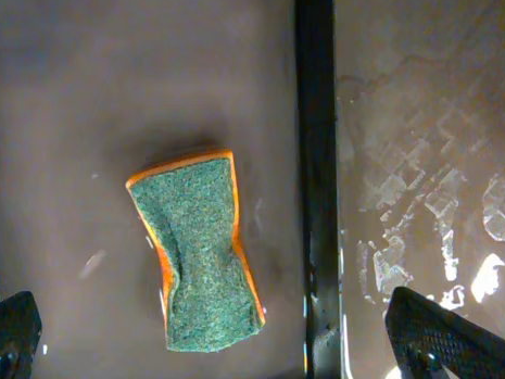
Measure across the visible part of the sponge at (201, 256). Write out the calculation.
Real size ≈ 9.6 cm
Edges: (177, 161), (224, 347)
Apparent size = √((224 − 177)² + (347 − 161)²) = 192 px
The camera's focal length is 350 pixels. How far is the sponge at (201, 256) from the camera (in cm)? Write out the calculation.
Depth = focal length × real size ÷ apparent size = 350 × 9.6 ÷ 192 = 17.5 cm
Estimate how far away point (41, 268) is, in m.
0.194
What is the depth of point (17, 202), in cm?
18.9
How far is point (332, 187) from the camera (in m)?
0.165
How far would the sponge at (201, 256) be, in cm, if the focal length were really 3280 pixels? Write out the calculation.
Depth = focal length × real size ÷ apparent size = 3280 × 9.6 ÷ 192 = 164.0 cm
